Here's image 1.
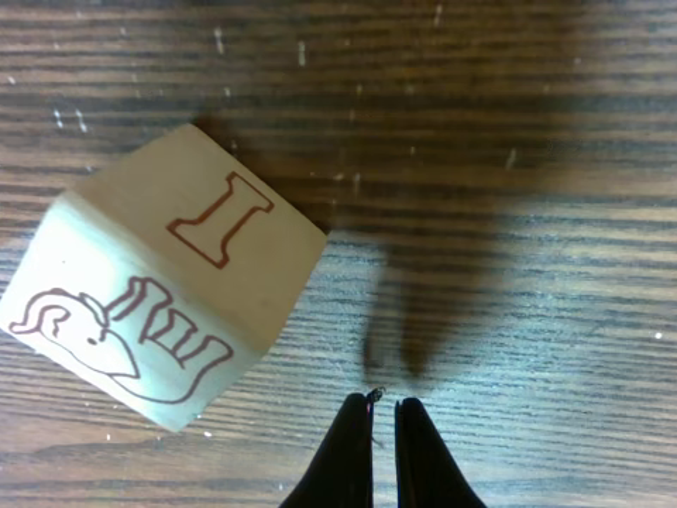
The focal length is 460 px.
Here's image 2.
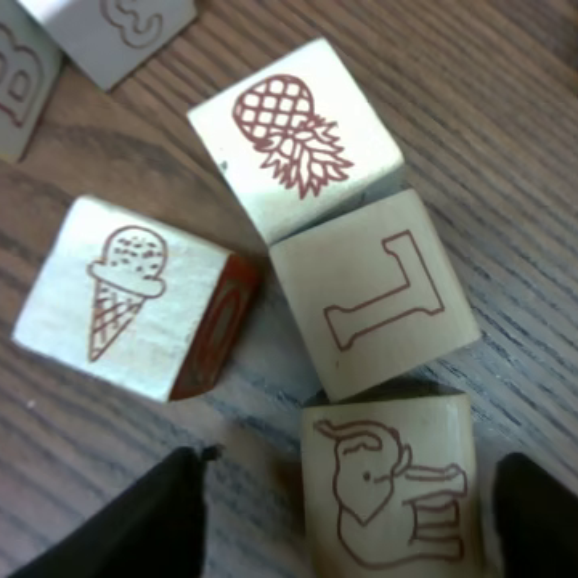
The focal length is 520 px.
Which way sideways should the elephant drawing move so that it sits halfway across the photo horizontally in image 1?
Right

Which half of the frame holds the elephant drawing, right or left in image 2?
Right

